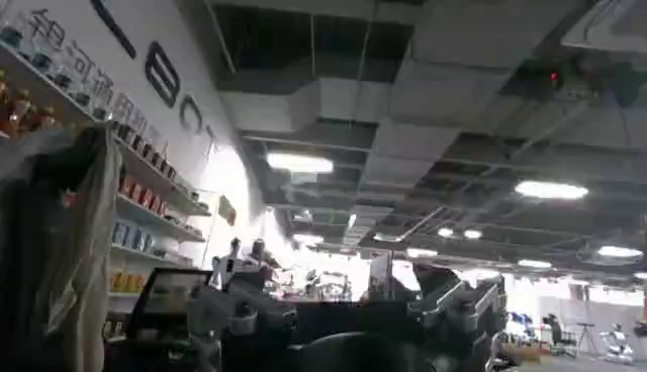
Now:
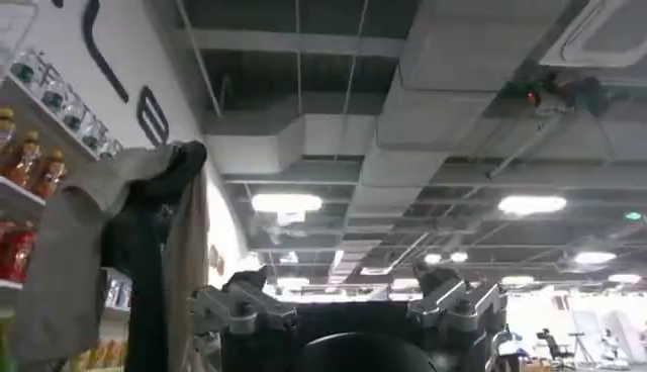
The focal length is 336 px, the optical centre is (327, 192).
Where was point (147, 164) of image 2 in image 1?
moved
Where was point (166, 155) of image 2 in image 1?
moved
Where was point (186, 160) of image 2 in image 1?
moved
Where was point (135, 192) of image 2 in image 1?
moved
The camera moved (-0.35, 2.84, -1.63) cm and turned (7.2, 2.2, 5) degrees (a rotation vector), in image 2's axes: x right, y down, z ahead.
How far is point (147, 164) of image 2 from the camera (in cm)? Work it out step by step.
Same point in image 1: it moved, so can't triangulate
Estimated depth ≈ 30.5 cm
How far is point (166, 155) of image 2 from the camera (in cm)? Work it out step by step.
Same point in image 1: it moved, so can't triangulate
Estimated depth ≈ 31.9 cm
